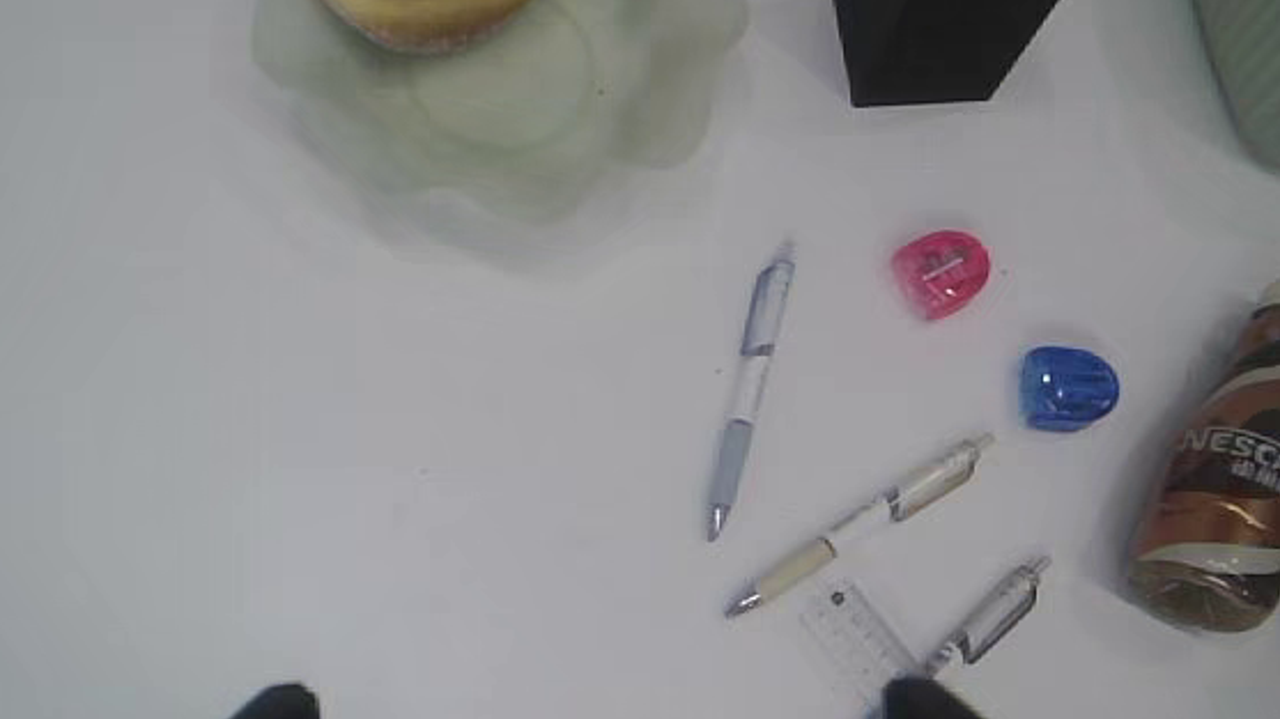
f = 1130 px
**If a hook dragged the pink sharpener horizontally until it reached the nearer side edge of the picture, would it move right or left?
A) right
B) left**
A) right

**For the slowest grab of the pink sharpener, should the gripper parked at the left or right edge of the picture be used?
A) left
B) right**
A) left

